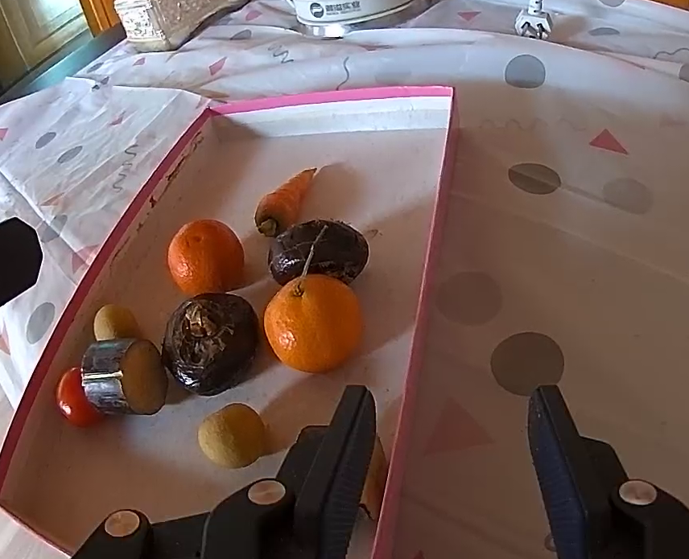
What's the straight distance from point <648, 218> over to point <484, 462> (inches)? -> 6.4
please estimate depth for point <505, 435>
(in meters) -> 0.177
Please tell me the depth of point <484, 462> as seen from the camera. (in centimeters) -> 17.2
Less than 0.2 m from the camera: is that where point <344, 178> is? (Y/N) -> N
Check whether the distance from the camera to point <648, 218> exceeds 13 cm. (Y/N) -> Y
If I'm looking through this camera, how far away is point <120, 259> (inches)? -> 10.9
